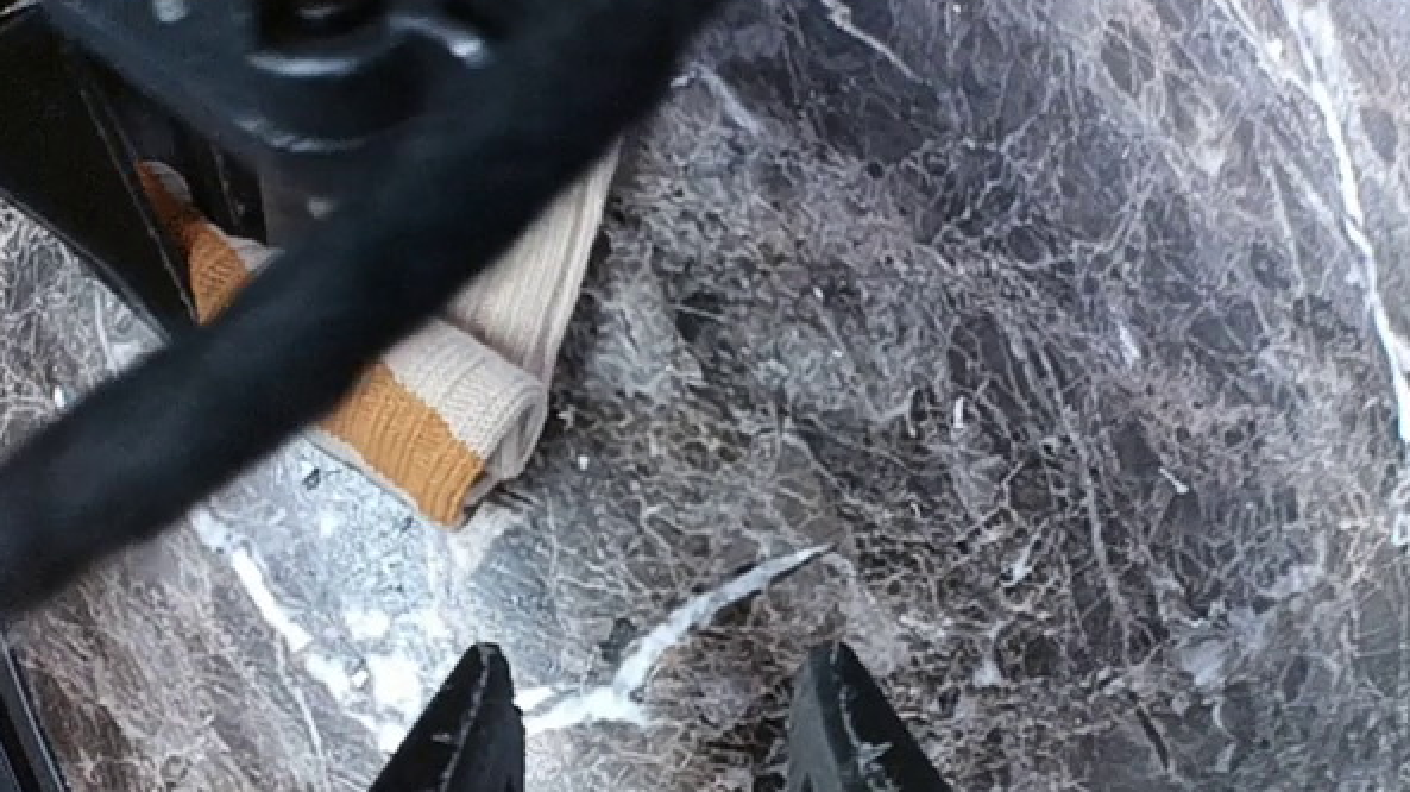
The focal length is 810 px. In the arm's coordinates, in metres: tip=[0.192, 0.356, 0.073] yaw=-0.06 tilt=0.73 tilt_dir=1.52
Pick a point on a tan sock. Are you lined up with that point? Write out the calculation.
Tan sock: at (445, 417)
Going straight down, the gripper lands at: (666, 596)
Gap right in the image: about -0.033 m
Gap up in the image: about 0.030 m
Image right, in the arm's axes = (cos(yaw), sin(yaw)) = (cos(-0.06), sin(-0.06)) = (0.998, -0.060)
Image up, in the arm's axes = (-sin(yaw), cos(yaw)) = (0.060, 0.998)
Move = gap right * image right + gap up * image up = -0.033 * (0.998, -0.060) + 0.030 * (0.060, 0.998) = (-0.031, 0.032) m
Goal = tip + move = (0.192, 0.356) + (-0.031, 0.032) = (0.161, 0.388) m
Length of the move = sqrt((-0.031)^2 + 0.032^2) = 0.045 m
Lined up (within 0.02 m)? 0.045 >= 0.02, so no
